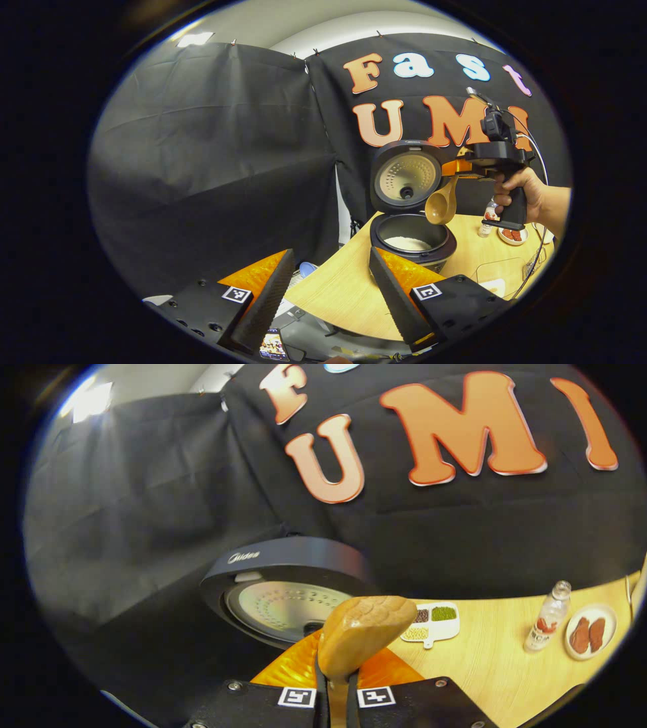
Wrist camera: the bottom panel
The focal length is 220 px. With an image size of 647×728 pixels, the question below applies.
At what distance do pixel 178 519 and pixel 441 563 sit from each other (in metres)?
0.924

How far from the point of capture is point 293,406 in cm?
59.2

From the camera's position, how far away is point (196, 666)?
72.3 cm

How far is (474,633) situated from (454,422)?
584 mm

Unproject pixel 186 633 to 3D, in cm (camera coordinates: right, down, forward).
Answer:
(-61.8, 45.5, 73.3)

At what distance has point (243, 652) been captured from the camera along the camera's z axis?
917 millimetres

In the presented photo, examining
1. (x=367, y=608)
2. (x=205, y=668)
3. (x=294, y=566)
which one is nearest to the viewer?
(x=367, y=608)

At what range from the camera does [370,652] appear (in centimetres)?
8.3

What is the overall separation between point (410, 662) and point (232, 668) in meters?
0.929

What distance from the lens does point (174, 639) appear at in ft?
2.244

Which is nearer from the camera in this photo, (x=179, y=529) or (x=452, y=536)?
(x=452, y=536)

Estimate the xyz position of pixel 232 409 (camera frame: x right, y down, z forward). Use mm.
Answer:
(-459, -741, 760)

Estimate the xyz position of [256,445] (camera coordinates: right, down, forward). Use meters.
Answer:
(-0.290, -0.475, 0.771)

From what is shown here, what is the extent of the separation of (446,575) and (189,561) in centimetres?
89.3

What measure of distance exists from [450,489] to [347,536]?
40.3 cm

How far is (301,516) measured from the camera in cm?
83.5

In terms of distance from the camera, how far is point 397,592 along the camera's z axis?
719 millimetres

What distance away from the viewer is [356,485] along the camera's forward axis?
616mm

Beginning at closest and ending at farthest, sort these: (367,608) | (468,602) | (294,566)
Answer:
(367,608)
(294,566)
(468,602)

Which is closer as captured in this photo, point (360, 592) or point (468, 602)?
point (360, 592)

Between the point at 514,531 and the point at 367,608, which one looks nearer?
the point at 367,608

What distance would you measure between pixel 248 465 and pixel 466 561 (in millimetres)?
956

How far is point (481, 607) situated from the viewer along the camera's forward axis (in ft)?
1.485
